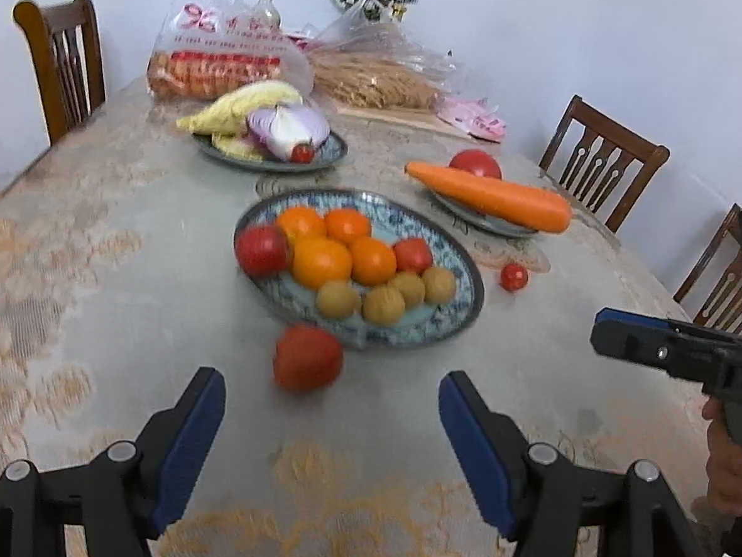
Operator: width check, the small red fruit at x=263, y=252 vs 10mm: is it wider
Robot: yes
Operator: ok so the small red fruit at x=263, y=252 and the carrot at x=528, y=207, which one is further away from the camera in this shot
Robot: The carrot, it's more distant.
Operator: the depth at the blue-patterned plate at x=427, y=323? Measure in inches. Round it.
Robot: Estimated at 9in.
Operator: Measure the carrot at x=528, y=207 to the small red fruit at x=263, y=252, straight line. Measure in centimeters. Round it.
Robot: It comes to 28cm.
